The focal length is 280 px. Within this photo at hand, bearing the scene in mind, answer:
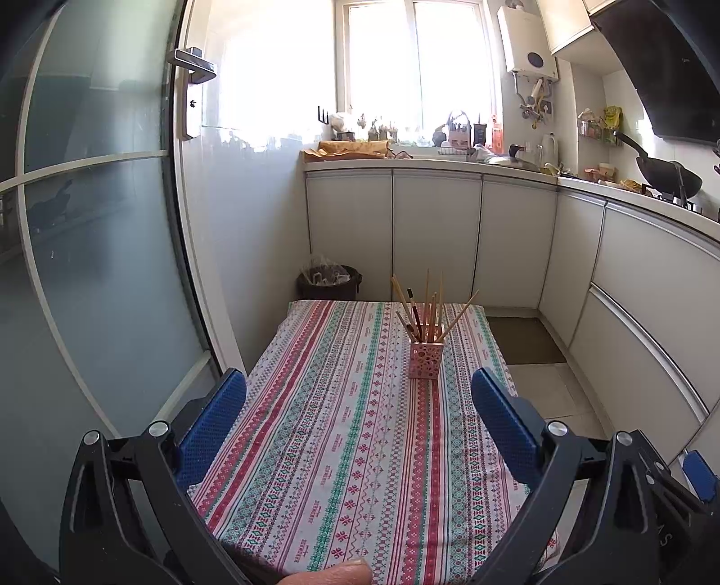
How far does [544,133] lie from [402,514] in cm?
200.1

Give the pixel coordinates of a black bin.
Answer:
[328, 281]

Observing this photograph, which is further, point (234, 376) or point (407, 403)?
point (407, 403)

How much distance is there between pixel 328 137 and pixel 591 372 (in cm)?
179.0

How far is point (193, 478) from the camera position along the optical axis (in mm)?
61

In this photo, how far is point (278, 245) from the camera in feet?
3.245

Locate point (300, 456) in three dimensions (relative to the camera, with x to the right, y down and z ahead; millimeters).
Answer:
(-102, 274, 407)

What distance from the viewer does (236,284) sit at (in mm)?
727

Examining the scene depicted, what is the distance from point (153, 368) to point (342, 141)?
1385 mm

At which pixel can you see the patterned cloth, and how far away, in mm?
[341, 432], 459 mm

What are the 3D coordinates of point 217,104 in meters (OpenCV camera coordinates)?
(-0.360, -0.480, 0.508)

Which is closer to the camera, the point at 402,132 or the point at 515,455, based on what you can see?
the point at 515,455

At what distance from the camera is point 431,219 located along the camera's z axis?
1.180 metres

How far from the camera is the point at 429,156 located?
1480mm

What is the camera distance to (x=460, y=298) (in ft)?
4.351

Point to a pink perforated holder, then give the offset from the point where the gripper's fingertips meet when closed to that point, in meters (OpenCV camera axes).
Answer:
(425, 360), offset (0.137, 0.102, 0.428)

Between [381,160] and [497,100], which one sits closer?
[381,160]

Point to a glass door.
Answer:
[94,251]

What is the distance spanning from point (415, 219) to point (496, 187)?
1.338 ft

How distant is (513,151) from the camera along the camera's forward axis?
1.107 meters

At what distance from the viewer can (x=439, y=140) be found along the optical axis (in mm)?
1488
